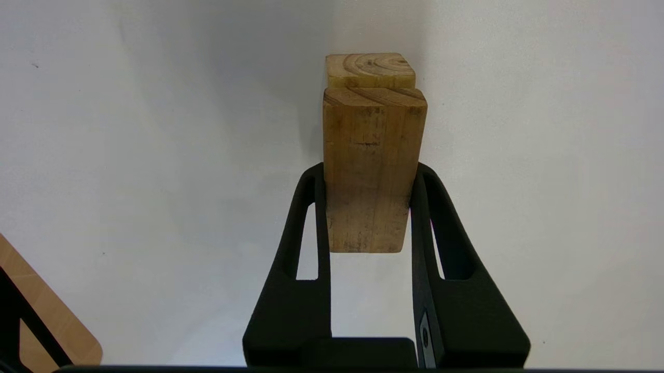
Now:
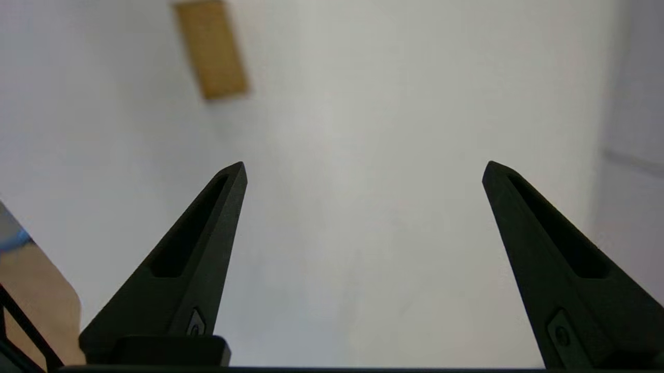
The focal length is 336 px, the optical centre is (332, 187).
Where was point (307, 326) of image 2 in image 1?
out of view
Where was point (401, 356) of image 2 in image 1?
out of view
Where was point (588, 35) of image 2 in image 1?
out of view
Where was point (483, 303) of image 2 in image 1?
out of view
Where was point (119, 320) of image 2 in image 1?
on the gripper
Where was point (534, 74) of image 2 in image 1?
out of view
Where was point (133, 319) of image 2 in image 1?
on the gripper
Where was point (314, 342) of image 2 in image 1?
out of view
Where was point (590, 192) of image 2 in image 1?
out of view
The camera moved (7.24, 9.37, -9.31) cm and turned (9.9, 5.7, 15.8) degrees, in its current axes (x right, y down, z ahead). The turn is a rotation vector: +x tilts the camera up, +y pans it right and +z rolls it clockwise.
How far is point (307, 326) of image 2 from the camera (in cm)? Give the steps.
Match in image 1: out of view, so can't triangulate
Estimated depth ≈ 41.3 cm
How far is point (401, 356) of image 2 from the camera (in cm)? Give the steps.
Match in image 1: out of view, so can't triangulate
Estimated depth ≈ 48.2 cm
